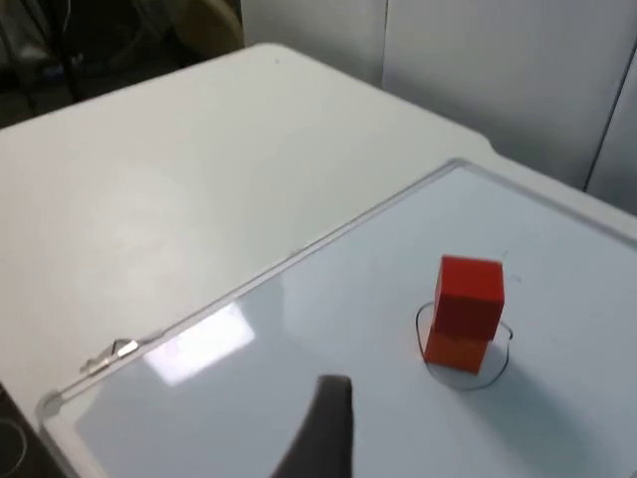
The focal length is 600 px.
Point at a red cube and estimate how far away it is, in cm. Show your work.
Location: (470, 288)
Edge pixels: (465, 337), (474, 259)
Span in the image = sqrt((474 - 465)^2 + (337 - 259)^2) = 79 px
Physical span ≈ 6.5 cm
Distance from the camera = focal length * physical span / span in the image = 600 * 6.5 / 79 = 49.4 cm
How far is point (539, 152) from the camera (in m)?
0.865
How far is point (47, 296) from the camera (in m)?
0.622
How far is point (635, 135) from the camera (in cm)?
74.9
